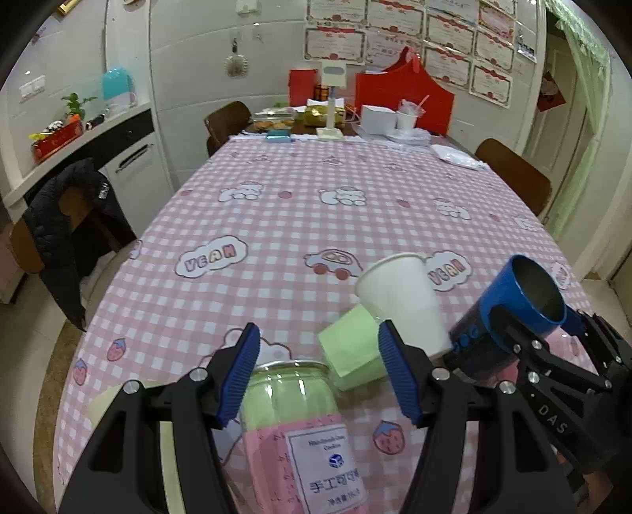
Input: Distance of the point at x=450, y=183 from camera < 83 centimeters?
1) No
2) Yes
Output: 2) Yes
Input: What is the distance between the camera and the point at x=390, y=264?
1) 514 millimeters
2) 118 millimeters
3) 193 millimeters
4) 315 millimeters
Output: 3) 193 millimeters
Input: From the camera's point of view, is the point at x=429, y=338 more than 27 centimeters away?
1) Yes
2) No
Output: 2) No
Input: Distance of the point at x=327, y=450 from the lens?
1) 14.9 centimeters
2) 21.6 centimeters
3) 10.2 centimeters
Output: 3) 10.2 centimeters
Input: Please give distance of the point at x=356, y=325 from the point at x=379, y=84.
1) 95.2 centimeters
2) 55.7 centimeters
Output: 1) 95.2 centimeters
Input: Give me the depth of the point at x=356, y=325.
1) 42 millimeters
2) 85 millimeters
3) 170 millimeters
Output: 3) 170 millimeters
